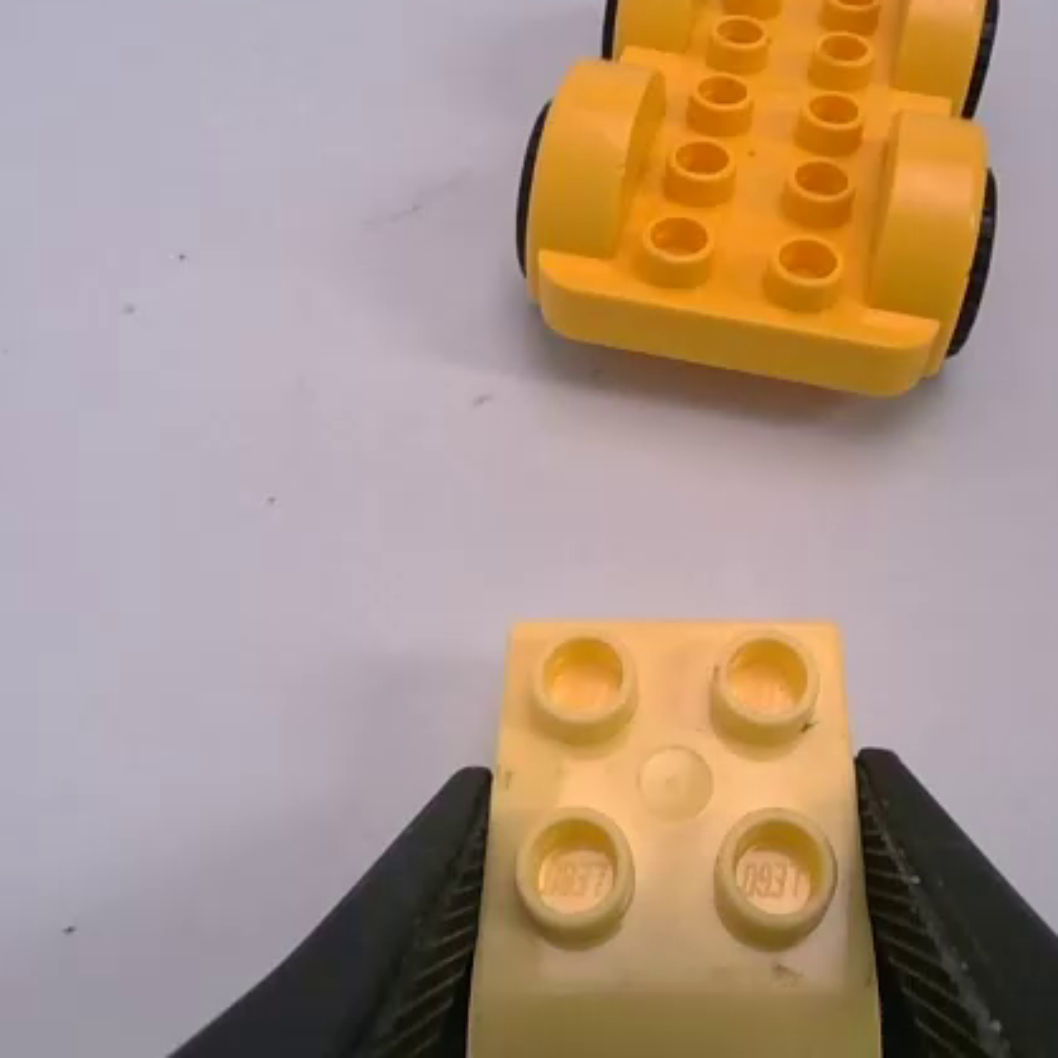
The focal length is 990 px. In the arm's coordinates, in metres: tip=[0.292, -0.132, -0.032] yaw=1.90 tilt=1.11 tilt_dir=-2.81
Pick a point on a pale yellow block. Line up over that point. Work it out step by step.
Pale yellow block: at (677, 839)
Spot straight below the gripper: (672, 818)
Error right in the image ~ 0.001 m
Error up in the image ~ -0.004 m
Image right, in the arm's axes = (cos(yaw), sin(yaw)) = (cos(1.90), sin(1.90)) = (-0.323, 0.946)
Image up, in the arm's axes = (-sin(yaw), cos(yaw)) = (-0.946, -0.323)
Move = error right * image right + error up * image up = 0.001 * (-0.323, 0.946) + (-0.004) * (-0.946, -0.323) = (0.003, 0.002) m
Goal = tip + move = (0.292, -0.132) + (0.003, 0.002) = (0.295, -0.130) m
Distance to move = sqrt(0.003**2 + 0.002**2) = 0.004 m
Lined up to begin with (within 0.02 m)? 0.004 < 0.02, so yes
